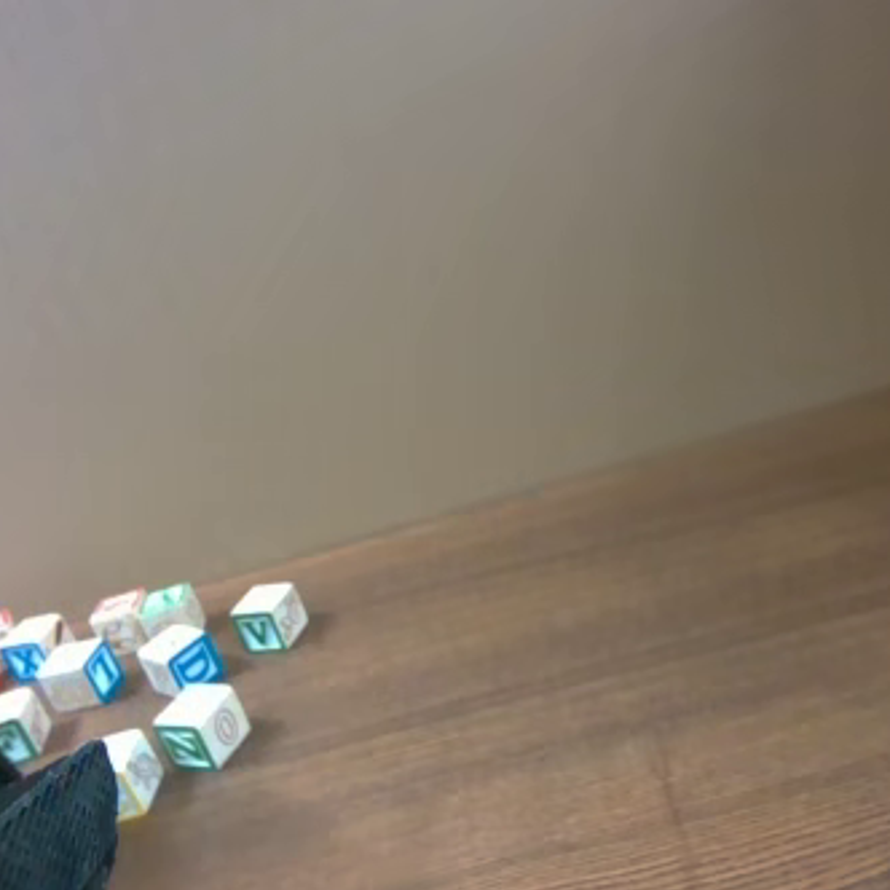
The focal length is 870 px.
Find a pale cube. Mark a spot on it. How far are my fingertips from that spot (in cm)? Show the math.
Where the fingertips would meet: at (533, 800), depth: about 9.5 cm
Pale cube: at (143, 794), depth: about 41.4 cm
Ahead = object depth - fingertip depth = 41.4 - 9.5 = 31.9 cm
Right of the fingertips: about -18.8 cm
Down from the fingertips: about 11.6 cm
Straight-line distance = sqrt(ahead^2 + right^2 + down^2) = sqrt(31.9^2 + (-18.8)^2 + 11.6^2) = 38.8 cm
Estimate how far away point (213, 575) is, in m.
0.641
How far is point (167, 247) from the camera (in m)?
0.554
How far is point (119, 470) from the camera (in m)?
0.603
